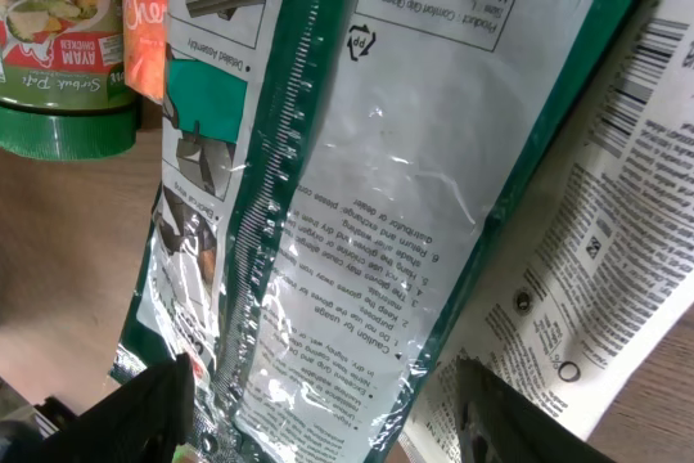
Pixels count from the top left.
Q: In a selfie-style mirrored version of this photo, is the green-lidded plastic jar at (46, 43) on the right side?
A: Yes.
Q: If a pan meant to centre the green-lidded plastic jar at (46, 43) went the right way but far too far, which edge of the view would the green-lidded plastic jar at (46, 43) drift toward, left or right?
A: Right.
